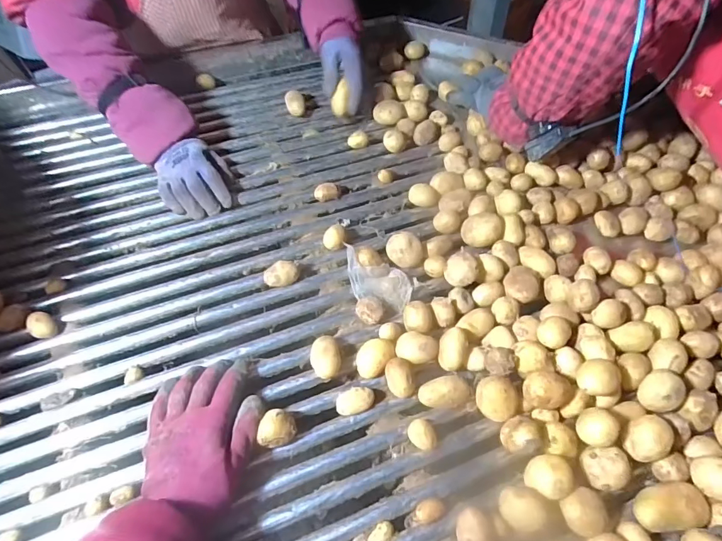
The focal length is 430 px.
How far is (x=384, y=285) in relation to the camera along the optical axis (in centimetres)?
55.4

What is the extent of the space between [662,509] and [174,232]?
0.650 m

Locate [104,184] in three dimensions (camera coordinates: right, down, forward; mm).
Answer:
(-395, -134, 670)

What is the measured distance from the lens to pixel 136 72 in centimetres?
63.3

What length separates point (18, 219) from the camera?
63.1 cm

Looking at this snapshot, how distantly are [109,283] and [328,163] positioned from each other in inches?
14.40

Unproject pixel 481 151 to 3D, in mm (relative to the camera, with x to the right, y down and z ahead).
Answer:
(192, -188, 685)

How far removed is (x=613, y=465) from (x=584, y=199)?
1.179 ft

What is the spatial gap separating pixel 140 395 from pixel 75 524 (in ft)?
0.430

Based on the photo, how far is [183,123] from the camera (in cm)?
65.4

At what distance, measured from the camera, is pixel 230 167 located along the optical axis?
0.680 meters

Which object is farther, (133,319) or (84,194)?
(84,194)

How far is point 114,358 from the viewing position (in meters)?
0.520

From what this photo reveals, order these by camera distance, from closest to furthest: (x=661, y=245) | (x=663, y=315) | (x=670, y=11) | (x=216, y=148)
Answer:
(x=670, y=11)
(x=663, y=315)
(x=661, y=245)
(x=216, y=148)

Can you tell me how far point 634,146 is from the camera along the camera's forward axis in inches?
26.87

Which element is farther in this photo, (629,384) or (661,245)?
(661,245)

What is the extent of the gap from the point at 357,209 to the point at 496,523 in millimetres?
423

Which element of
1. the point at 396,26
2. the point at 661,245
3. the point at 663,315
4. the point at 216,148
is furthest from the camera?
the point at 396,26

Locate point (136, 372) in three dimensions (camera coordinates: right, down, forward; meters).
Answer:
(-0.259, 0.118, 0.501)

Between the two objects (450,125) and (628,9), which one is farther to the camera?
(450,125)

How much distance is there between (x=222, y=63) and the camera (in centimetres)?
77.8

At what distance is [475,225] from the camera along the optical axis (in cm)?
57.5

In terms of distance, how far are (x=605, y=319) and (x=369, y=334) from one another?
0.271 meters
